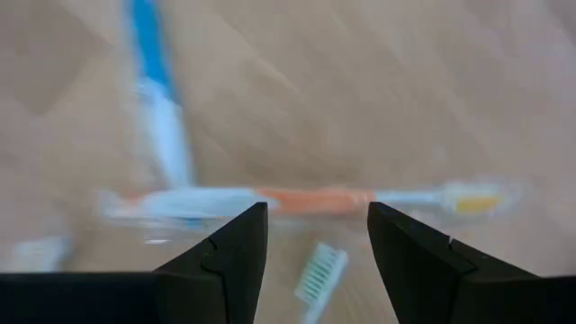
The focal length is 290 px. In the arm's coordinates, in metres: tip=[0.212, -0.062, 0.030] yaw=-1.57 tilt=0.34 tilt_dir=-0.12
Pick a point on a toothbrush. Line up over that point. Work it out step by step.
Toothbrush: at (157, 89)
Spot straight below the gripper: (307, 199)
Error right in the picture ≈ -0.072 m
Error up in the picture ≈ 0.052 m
Picture right, in the arm's axes = (cos(yaw), sin(yaw)) = (cos(-1.57), sin(-1.57)) = (0.001, -1.000)
Picture up, in the arm's axes = (-sin(yaw), cos(yaw)) = (1.000, 0.001)
Move = error right * picture right + error up * picture up = -0.072 * (0.001, -1.000) + 0.052 * (1.000, 0.001) = (0.052, 0.072) m
New position = tip + move = (0.212, -0.062) + (0.052, 0.072) = (0.264, 0.010) m
Length of the move = sqrt(0.052^2 + 0.072^2) = 0.089 m
Lined up already (within 0.02 m)? 0.089 >= 0.02, so no
